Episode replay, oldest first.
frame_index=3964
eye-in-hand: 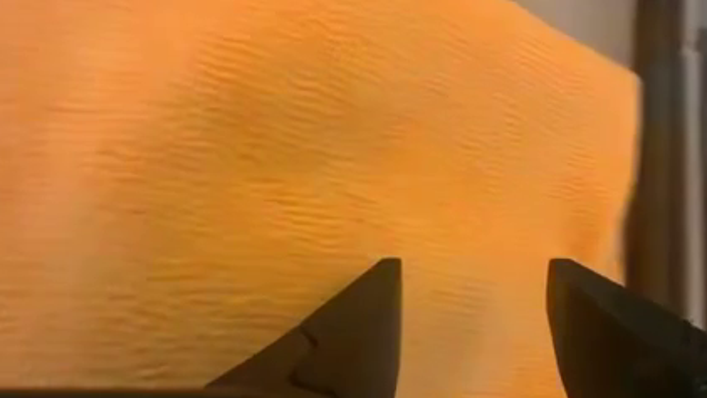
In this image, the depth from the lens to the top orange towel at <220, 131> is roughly 4.5 inches.
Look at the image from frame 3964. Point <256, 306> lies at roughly 4.4 inches from the camera.
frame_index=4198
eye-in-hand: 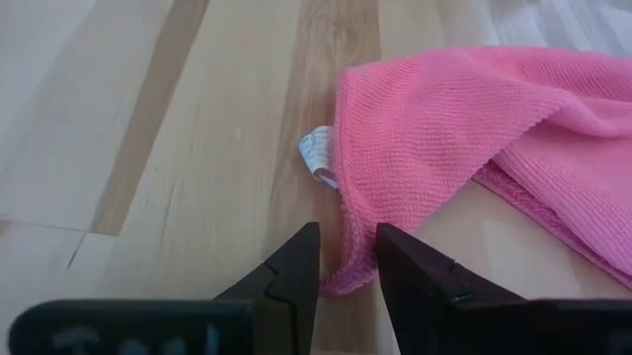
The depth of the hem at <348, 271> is 4.1 inches.
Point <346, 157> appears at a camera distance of 4.6 inches.
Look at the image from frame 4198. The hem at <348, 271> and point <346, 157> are 1.6 inches apart.
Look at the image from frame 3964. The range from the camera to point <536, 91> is 5.8 inches.
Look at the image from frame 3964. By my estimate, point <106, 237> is 4.1 inches from the camera.
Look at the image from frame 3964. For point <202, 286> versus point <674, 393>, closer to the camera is point <674, 393>.
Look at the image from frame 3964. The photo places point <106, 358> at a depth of 4.0 inches.
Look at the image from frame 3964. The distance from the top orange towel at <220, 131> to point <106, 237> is 1.1 inches.
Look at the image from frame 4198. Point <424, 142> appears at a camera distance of 4.9 inches.
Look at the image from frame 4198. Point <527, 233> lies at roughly 5.4 inches from the camera.
